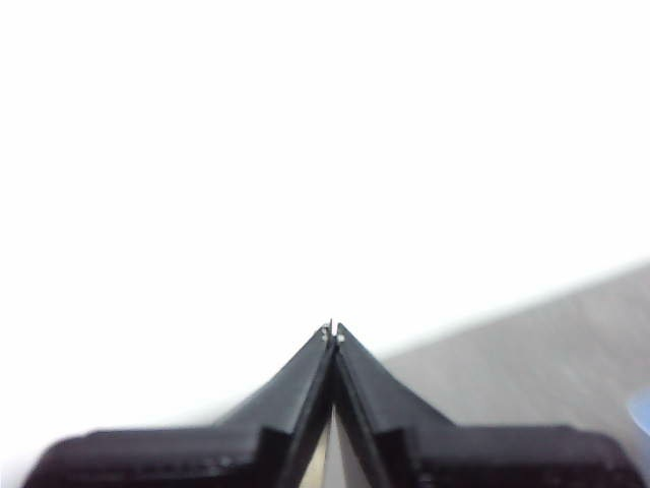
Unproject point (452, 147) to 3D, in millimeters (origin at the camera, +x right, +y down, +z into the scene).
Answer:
(198, -160, 765)

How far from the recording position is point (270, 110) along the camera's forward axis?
0.663 metres

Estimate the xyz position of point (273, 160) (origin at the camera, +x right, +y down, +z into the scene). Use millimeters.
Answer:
(-89, -127, 690)

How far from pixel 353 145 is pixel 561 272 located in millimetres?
525

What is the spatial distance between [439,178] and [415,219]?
7.9 centimetres

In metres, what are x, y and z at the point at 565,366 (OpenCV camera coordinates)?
(0.353, 0.185, 0.705)

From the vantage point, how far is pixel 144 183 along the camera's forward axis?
2.151 feet

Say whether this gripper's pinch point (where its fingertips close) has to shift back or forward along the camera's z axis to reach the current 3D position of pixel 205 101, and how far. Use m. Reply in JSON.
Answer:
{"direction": "forward", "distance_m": 0.506}

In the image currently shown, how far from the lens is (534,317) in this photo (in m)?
0.880

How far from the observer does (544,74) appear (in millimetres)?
764

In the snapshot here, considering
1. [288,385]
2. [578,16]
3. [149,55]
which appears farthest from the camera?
[578,16]

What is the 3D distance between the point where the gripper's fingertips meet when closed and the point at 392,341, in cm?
74.8

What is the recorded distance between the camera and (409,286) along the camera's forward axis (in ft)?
2.753

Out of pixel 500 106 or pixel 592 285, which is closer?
pixel 500 106

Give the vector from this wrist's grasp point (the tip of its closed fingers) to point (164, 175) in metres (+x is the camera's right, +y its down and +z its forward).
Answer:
(-0.240, -0.126, 0.526)

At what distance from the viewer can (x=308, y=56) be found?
652mm

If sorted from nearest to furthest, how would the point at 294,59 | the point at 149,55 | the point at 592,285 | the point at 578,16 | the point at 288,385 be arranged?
the point at 288,385
the point at 149,55
the point at 294,59
the point at 578,16
the point at 592,285

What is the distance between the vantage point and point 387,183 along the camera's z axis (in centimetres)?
75.6

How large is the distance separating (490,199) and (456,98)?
197mm

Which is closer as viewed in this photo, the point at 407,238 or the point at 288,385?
the point at 288,385

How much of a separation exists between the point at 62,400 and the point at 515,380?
69.1cm

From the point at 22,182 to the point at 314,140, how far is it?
0.400 m

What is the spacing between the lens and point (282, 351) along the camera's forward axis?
80.3 cm

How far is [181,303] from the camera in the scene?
724 millimetres

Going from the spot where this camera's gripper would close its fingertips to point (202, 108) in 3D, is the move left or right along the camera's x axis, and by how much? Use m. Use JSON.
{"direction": "left", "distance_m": 0.180}

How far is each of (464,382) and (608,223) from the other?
484 millimetres
